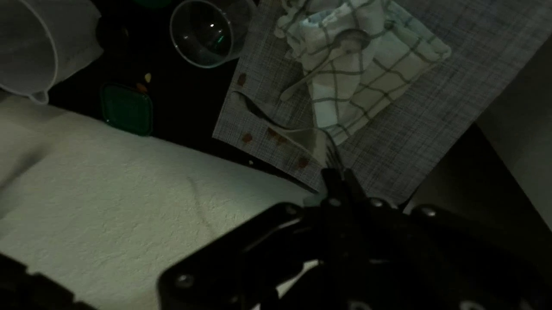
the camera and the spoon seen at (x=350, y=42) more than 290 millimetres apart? Yep.
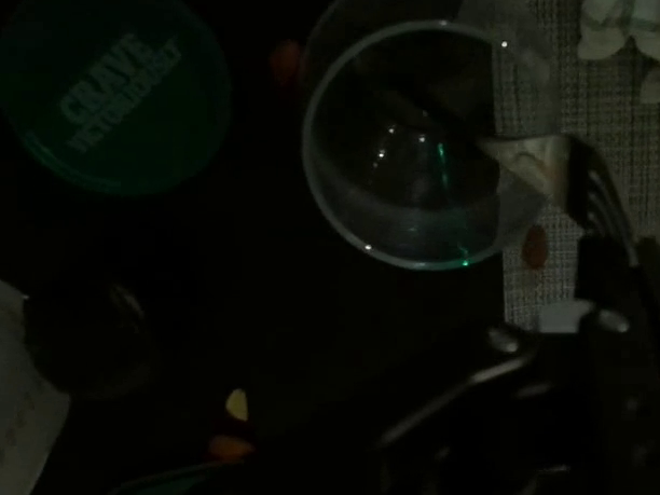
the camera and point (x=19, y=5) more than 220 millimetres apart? Yep.
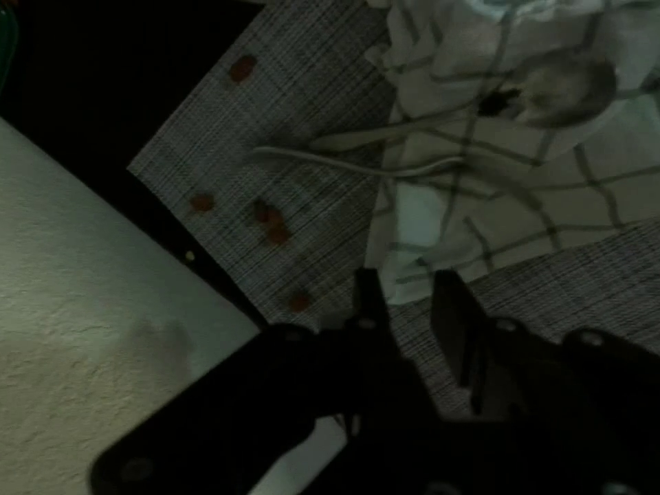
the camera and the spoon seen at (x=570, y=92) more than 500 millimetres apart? Nope.
